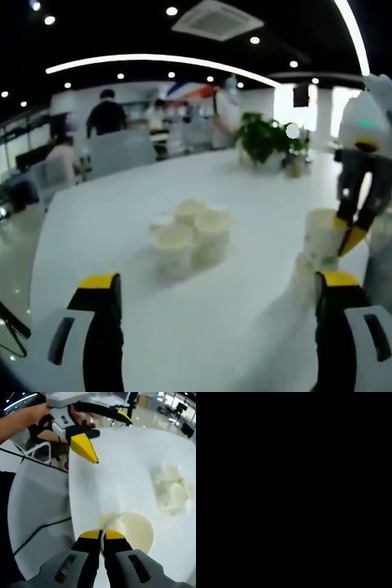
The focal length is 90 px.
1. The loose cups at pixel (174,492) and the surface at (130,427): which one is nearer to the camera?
the loose cups at pixel (174,492)
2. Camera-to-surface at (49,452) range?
approx. 24.7 in
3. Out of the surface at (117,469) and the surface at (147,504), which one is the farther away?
the surface at (117,469)
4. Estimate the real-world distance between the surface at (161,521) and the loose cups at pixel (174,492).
approx. 4.3 in
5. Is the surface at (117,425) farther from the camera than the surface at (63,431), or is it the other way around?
the surface at (117,425)
